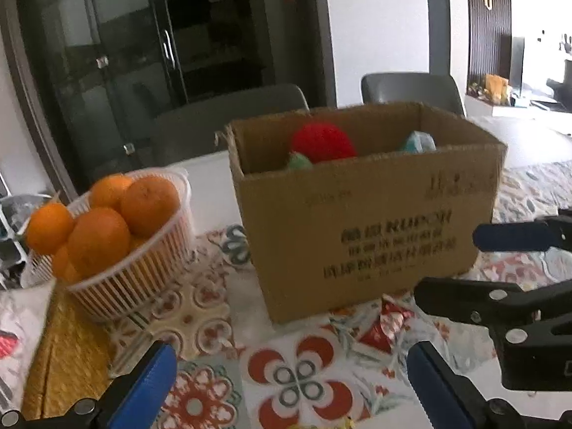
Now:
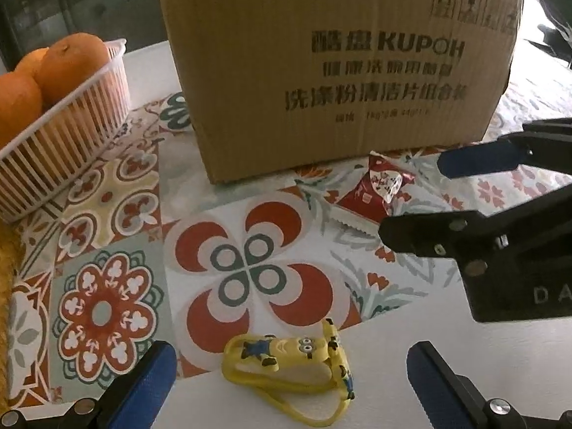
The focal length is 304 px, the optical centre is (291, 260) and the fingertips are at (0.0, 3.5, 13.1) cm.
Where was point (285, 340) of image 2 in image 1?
out of view
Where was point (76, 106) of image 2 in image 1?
[159, 244]
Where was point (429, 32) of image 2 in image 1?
[423, 211]
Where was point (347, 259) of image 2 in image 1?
[362, 377]
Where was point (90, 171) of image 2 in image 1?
[168, 292]
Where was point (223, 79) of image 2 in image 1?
[282, 263]
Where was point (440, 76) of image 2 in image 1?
[433, 237]
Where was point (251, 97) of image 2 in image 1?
[301, 272]
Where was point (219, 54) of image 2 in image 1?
[280, 249]
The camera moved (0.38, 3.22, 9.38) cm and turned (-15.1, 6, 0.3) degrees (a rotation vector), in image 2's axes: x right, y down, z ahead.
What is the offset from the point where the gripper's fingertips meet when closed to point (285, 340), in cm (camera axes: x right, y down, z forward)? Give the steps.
In image 1: out of view, so can't triangulate
Depth ≈ 12.0 cm
Right of the camera = (x - centre x) × depth / focal length = (285 - 291) × 12.0 / 304 = -0.2 cm
Down from the camera = (y - centre y) × depth / focal length = (340 - 260) × 12.0 / 304 = 3.2 cm
Offset = (right, down, depth) - fingertips = (-0.2, 3.2, 12.0) - (0.0, 3.5, 13.1) = (-0.2, -0.3, -1.1) cm
If I closed now, would that point be between the fingertips? yes
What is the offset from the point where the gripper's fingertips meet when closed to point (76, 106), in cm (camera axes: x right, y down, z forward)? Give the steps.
In image 1: (159, 244)
Lens distortion: too large to triangulate
Depth ≈ 17.4 cm
Right of the camera ≈ -17.2 cm
Down from the camera ≈ -12.3 cm
Offset = (right, down, depth) - fingertips = (-17.2, -12.3, 17.4) - (0.0, 3.5, 13.1) = (-17.2, -15.8, 4.3) cm
If I closed now, would that point be between the fingertips? no
